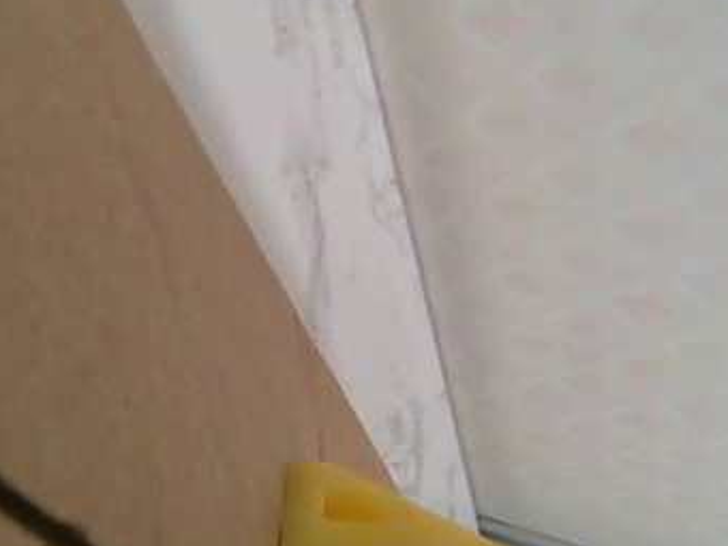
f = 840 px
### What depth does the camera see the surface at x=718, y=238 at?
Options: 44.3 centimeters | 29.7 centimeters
44.3 centimeters

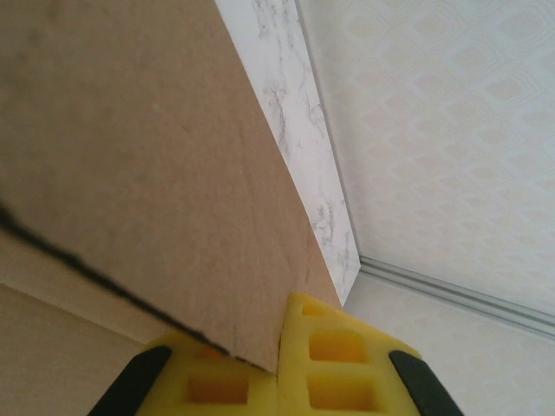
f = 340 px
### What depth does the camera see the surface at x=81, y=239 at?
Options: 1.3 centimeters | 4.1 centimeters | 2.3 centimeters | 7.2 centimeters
4.1 centimeters

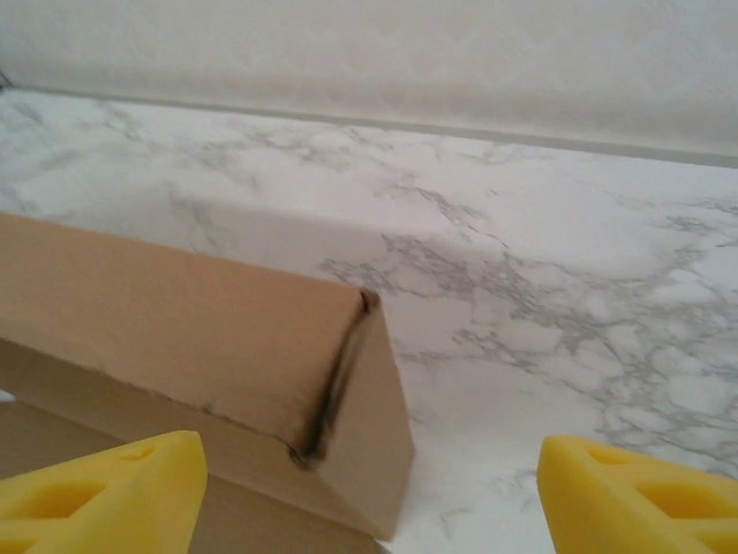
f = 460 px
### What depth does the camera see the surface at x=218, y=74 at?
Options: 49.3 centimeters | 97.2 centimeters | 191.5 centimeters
49.3 centimeters

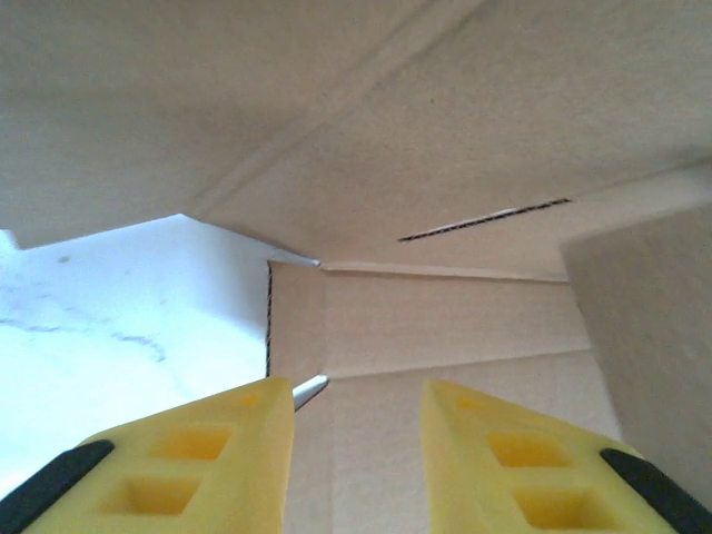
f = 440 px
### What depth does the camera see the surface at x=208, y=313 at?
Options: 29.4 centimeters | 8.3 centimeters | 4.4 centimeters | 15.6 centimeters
15.6 centimeters

